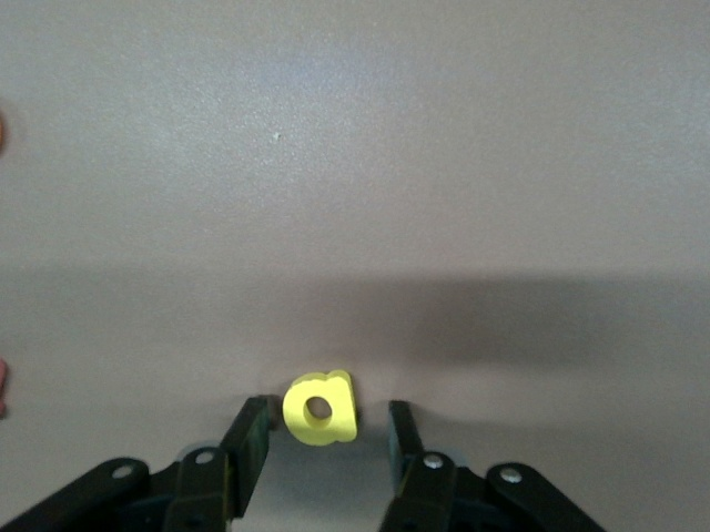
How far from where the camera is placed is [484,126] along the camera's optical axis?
0.141 metres

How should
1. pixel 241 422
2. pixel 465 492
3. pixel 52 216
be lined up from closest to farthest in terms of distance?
pixel 465 492, pixel 241 422, pixel 52 216

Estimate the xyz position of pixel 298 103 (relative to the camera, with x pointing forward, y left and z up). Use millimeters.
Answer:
(146, 20, 56)

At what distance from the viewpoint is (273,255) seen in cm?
15.3

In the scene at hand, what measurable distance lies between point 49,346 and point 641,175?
22.3 centimetres

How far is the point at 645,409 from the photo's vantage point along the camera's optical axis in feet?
0.481

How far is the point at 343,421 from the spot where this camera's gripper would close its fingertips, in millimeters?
16

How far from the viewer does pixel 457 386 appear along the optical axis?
0.499 feet

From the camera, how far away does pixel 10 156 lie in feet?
0.520

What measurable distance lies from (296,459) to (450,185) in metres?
0.115

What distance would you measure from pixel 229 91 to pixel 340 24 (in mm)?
44

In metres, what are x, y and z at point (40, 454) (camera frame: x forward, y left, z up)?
(0.171, 0.128, -0.075)

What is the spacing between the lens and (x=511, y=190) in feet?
0.469

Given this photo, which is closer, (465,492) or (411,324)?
(465,492)

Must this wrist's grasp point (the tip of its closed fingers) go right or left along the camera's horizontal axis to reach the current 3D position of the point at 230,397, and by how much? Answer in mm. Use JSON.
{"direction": "left", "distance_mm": 37}

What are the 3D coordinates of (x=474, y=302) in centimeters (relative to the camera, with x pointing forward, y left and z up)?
(14.8, -4.0, -1.2)

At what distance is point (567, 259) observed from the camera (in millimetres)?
144

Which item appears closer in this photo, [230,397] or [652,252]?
[652,252]

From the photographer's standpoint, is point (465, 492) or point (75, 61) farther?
point (75, 61)

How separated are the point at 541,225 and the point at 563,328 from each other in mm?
36

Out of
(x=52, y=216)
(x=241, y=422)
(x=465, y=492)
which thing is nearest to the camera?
(x=465, y=492)

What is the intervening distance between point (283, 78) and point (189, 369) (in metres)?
0.111

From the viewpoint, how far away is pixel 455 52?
14.0 centimetres

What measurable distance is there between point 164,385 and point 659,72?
7.95 inches

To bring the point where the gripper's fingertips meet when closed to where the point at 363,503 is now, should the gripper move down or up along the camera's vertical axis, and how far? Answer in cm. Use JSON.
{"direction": "down", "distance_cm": 2.9}

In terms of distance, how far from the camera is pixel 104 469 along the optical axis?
10.9 centimetres

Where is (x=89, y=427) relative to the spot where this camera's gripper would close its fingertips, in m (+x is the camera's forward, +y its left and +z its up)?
(0.004, 0.095, -0.003)
